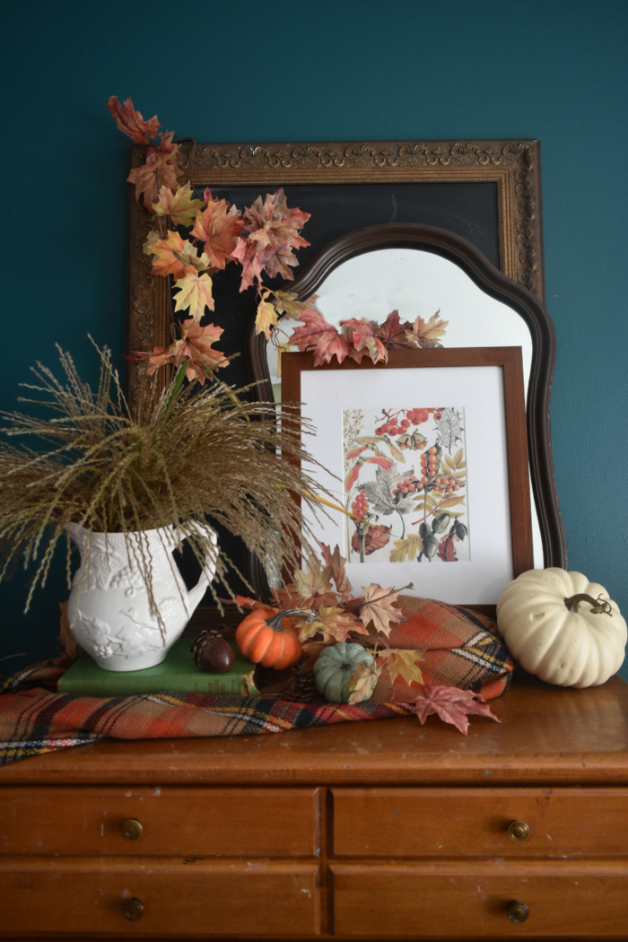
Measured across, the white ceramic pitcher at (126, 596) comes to 0.179 m.
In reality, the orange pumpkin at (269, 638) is 0.084 m wide.
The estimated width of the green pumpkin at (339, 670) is 0.075 m.
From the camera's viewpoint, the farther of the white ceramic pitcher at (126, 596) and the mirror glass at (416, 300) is the mirror glass.
